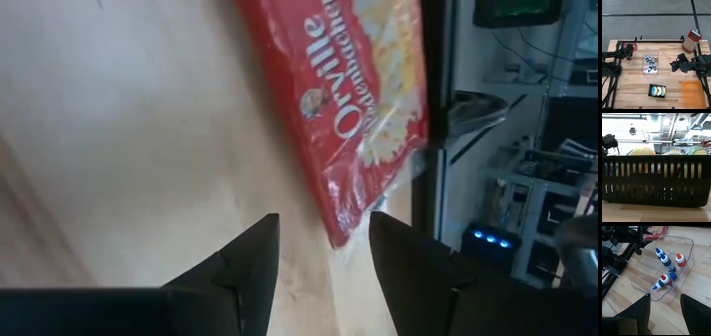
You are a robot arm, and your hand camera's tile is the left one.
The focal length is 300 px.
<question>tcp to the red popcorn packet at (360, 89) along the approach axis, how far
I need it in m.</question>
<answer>0.043 meters</answer>
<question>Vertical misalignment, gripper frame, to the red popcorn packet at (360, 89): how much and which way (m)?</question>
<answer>0.044 meters up</answer>
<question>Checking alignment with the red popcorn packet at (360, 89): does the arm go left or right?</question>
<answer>right</answer>
